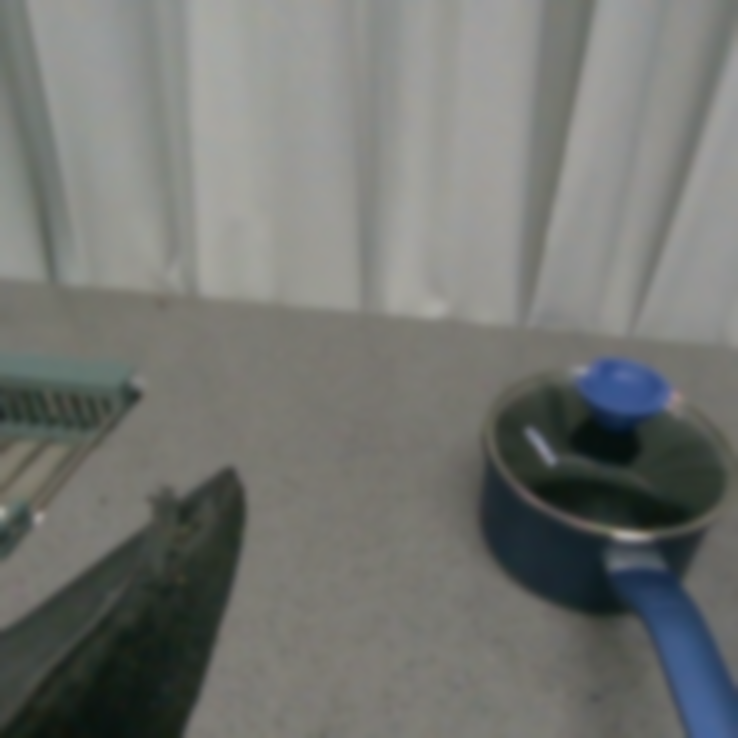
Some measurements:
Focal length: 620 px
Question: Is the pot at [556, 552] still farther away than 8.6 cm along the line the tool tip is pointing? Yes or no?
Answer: Yes

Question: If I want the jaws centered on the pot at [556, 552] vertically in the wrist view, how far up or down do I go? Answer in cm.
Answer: Nudge it 21.3 cm down.

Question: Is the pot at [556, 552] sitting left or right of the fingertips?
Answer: That's right.

